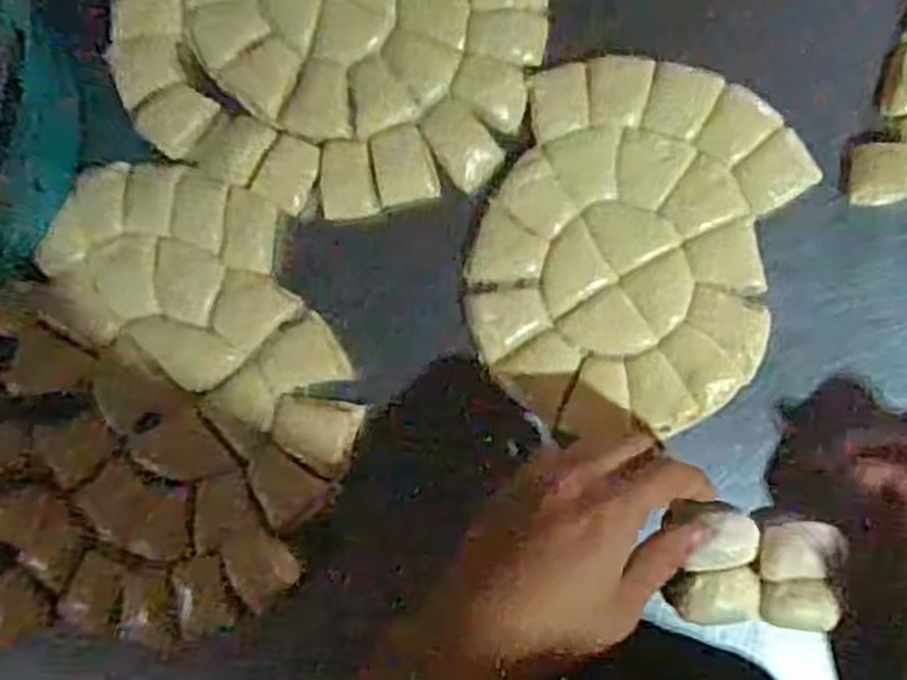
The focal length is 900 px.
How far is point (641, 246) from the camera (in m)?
0.49
